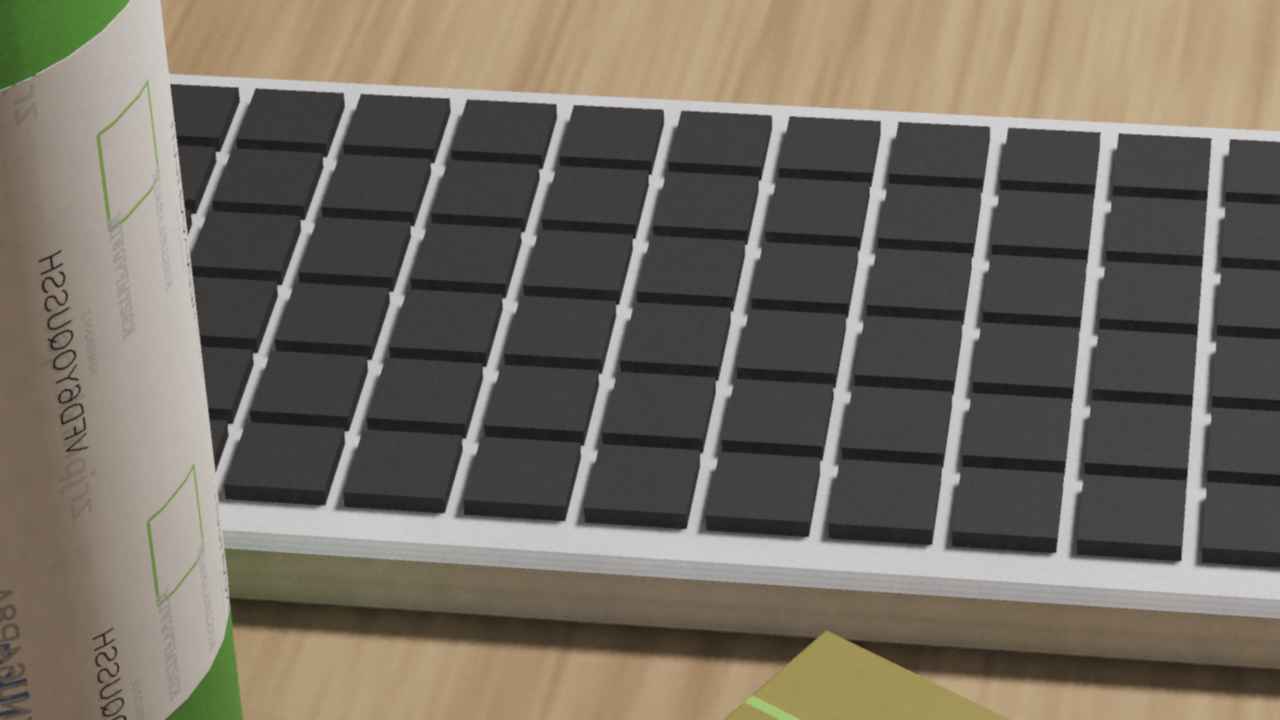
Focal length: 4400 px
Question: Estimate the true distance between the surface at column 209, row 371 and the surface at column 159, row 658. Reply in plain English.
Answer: Just about 11.5 centimeters.

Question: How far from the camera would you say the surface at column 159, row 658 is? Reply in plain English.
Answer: Looks like 60.3 centimeters.

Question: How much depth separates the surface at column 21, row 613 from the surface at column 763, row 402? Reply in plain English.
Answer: The gap is 11.9 centimeters.

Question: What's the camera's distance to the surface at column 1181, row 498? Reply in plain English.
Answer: The depth is 67.7 centimeters.

